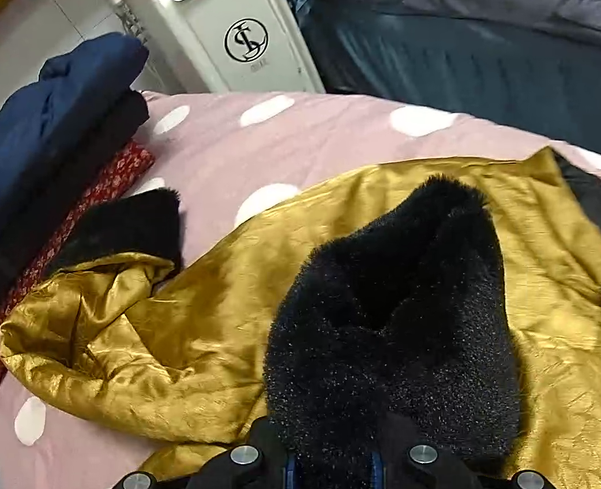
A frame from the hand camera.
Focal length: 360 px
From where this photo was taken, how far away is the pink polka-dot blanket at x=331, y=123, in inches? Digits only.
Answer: 15.9
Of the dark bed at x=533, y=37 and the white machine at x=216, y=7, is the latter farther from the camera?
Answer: yes
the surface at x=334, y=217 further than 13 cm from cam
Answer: yes
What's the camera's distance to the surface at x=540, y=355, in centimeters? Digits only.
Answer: 16.5
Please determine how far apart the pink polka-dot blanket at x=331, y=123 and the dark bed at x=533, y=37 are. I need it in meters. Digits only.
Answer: 0.563
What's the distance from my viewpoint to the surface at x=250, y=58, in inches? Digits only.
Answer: 39.8
